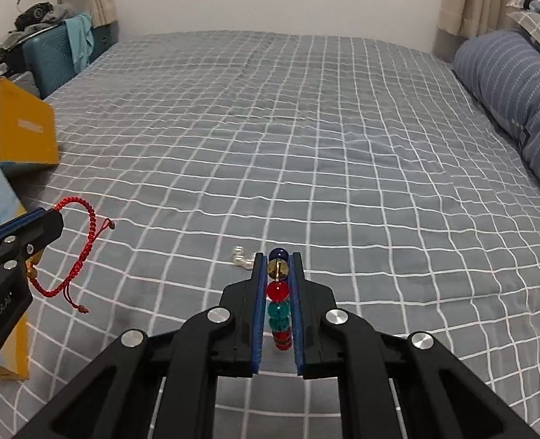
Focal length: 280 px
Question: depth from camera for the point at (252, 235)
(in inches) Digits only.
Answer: 13

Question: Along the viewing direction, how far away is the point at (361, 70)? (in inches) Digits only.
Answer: 29

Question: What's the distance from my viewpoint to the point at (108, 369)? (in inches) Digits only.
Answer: 2

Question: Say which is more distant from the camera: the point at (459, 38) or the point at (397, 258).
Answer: point at (459, 38)

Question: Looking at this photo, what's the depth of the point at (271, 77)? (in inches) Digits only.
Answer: 28

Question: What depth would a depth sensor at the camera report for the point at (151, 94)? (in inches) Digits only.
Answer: 26

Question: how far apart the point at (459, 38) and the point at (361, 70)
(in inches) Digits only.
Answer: 21

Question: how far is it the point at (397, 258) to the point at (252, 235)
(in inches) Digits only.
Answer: 7

